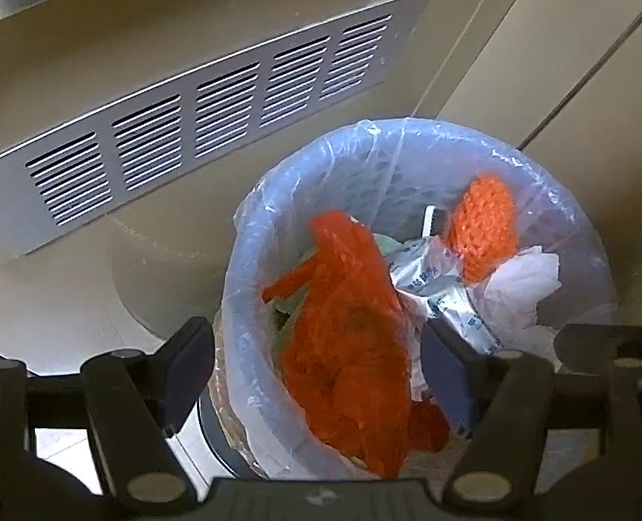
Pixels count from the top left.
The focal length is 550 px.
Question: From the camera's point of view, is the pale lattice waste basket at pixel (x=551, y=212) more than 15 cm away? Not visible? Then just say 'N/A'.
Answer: yes

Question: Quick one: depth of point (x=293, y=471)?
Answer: Maybe 26.5 cm.

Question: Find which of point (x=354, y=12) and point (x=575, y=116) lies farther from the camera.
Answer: I think point (x=575, y=116).

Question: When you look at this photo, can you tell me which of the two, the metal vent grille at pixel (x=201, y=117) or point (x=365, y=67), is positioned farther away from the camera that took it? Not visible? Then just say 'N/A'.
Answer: I'd go with point (x=365, y=67).

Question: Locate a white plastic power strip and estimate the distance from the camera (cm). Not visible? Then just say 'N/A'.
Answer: N/A

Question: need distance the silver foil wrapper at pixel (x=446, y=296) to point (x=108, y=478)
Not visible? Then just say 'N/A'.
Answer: approx 28.7 cm

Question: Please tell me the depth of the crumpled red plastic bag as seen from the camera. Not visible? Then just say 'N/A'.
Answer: 30.3 cm, roughly.

